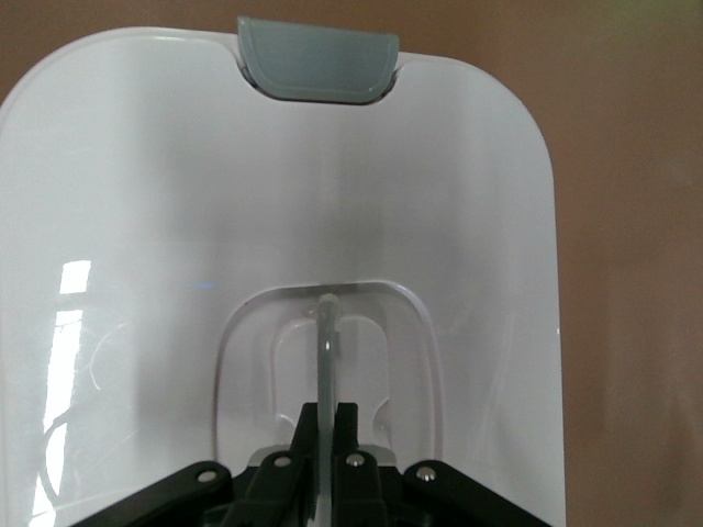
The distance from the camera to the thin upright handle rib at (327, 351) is 0.18 m.
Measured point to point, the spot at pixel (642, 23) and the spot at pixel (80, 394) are 0.57 m apart.
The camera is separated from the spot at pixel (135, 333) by 0.18 m.
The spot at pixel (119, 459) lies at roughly 0.17 m from the camera.
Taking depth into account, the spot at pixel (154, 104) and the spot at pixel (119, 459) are 0.15 m apart.
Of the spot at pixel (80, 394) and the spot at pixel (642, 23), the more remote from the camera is the spot at pixel (642, 23).
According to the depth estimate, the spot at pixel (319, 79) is 0.19 m from the camera.
